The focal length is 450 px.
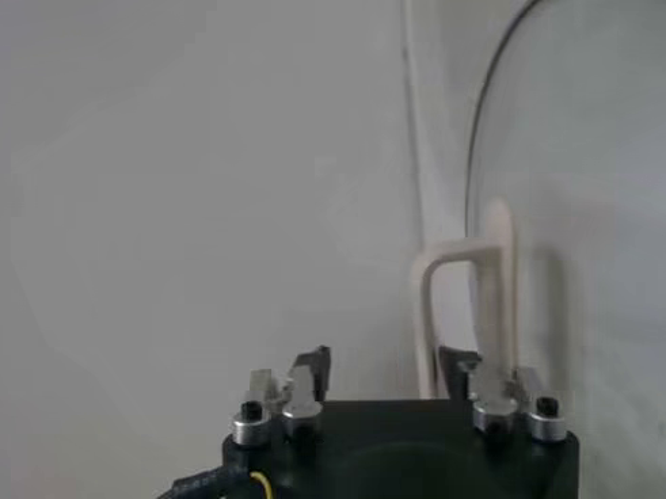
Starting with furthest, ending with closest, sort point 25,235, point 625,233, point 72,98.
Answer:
1. point 25,235
2. point 72,98
3. point 625,233

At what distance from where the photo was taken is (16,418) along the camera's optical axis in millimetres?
660

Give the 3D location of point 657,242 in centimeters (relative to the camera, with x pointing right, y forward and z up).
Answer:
(11.0, 14.3, 0.3)

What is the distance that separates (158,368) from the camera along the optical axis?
0.645 m

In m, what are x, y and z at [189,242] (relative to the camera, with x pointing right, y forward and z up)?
(-0.189, 0.604, 0.010)

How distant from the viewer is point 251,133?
0.572 meters

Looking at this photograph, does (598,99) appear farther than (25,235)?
No

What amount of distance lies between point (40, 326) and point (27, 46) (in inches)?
13.98

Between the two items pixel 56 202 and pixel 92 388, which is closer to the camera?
pixel 56 202

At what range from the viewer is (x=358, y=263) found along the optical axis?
61.1 cm

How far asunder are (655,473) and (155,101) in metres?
0.592

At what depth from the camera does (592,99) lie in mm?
170

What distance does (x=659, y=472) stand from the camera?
157 mm

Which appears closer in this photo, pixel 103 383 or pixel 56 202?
pixel 56 202

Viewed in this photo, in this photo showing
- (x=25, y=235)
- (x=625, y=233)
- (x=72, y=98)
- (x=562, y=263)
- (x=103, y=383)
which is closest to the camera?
(x=625, y=233)

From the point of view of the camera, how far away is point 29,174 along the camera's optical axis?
58.4 cm

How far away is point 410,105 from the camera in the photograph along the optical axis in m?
0.562

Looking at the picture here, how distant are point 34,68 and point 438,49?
0.475m

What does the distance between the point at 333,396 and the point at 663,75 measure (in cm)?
59.8

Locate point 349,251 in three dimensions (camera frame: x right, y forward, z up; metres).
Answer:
(0.023, 0.607, -0.003)

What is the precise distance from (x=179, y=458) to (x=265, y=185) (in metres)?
0.433

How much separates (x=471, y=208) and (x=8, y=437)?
28.53 inches

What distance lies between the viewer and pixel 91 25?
542 millimetres
